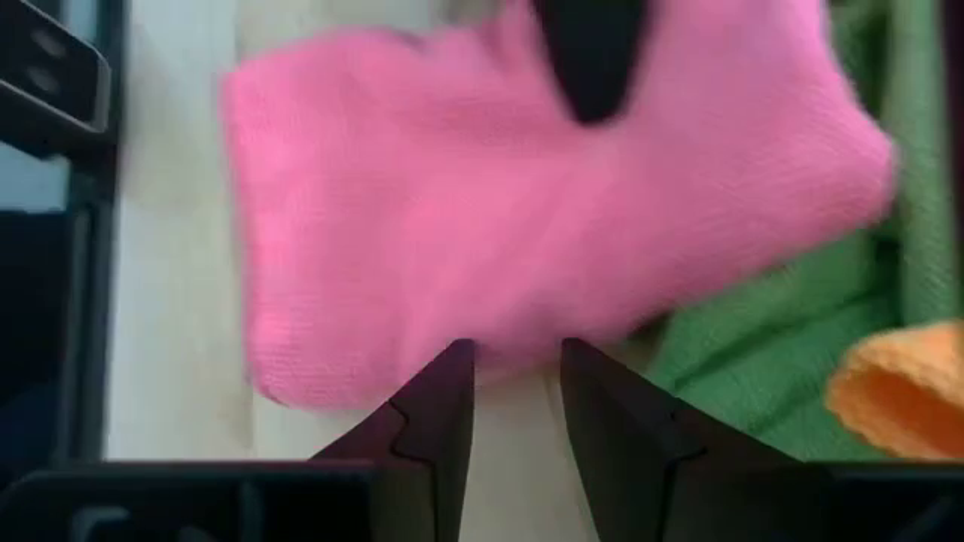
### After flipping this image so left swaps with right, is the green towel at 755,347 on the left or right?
Left

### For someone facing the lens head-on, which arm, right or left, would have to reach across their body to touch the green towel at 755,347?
Right

